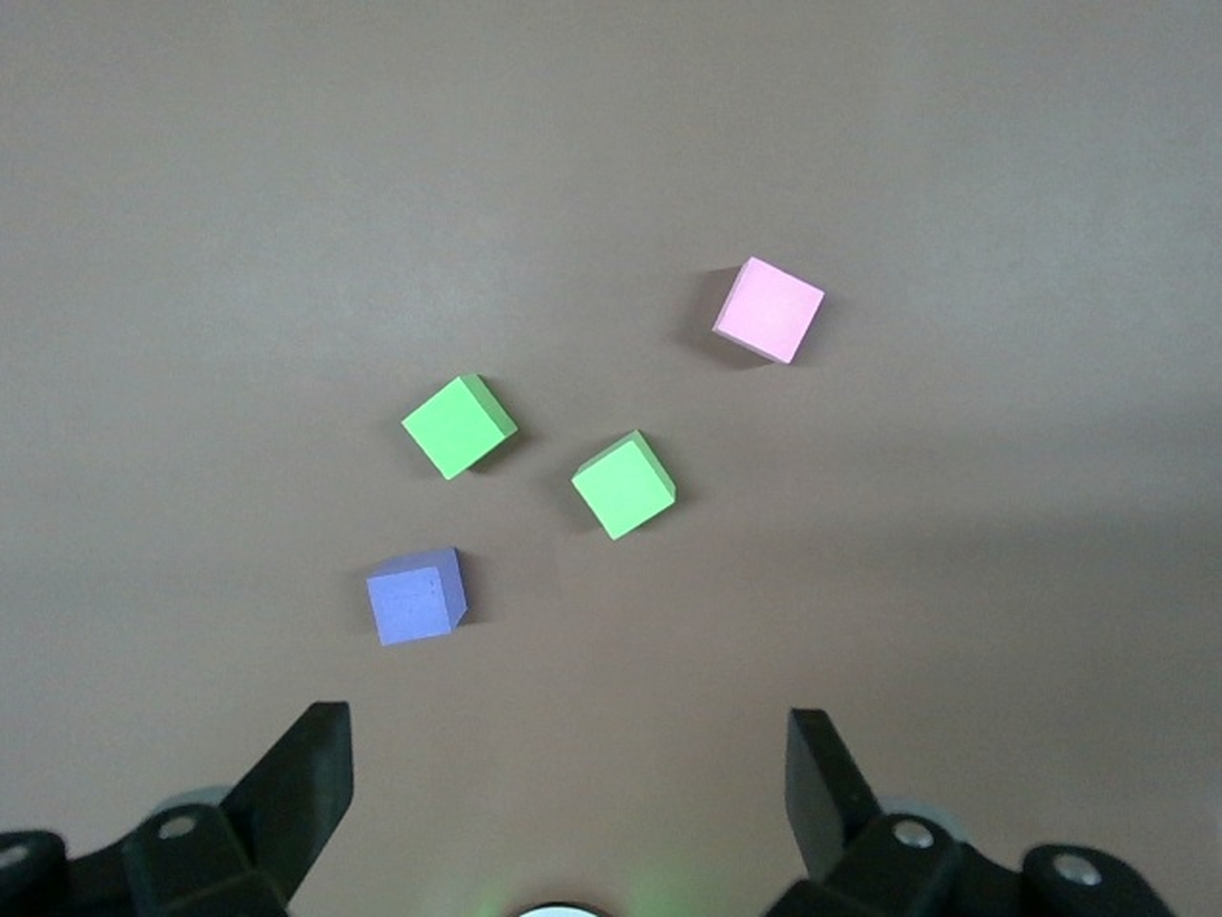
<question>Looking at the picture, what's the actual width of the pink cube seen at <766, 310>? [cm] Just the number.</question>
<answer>6.6</answer>
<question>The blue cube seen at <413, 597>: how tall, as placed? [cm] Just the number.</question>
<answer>5.8</answer>
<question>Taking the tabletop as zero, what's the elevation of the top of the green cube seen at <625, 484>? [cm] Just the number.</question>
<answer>6.2</answer>
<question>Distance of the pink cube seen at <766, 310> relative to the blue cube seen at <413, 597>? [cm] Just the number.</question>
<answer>36.6</answer>
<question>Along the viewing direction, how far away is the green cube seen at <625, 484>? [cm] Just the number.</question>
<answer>58.5</answer>
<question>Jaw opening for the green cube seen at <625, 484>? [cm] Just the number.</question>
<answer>6.6</answer>
